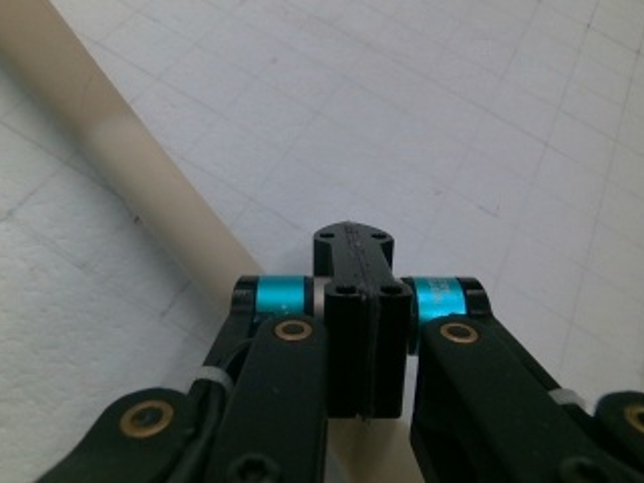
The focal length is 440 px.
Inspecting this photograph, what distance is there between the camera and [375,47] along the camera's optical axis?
16.0cm

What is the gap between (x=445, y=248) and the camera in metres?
0.13

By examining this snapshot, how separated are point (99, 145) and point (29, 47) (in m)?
0.03

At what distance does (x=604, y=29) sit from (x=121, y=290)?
0.727 ft

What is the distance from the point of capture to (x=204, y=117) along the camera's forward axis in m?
0.13

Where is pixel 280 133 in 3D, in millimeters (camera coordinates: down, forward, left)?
(-33, 135, 13)

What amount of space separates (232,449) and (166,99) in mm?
115

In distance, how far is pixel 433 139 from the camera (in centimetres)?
14.6

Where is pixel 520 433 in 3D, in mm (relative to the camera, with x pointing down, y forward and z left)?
(21, 49, -22)

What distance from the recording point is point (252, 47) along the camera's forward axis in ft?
0.49

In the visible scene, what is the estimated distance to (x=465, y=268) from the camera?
5.01 inches

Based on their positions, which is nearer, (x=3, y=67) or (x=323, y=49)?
(x=3, y=67)

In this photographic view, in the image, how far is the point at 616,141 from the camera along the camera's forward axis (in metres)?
0.16

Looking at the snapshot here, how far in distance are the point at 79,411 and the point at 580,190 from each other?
16.0 centimetres

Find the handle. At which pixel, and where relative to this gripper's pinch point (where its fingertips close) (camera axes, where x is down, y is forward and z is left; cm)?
(111, 141), offset (-3.3, -0.3, 6.0)

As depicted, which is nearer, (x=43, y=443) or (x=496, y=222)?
(x=43, y=443)

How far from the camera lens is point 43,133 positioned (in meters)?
0.12
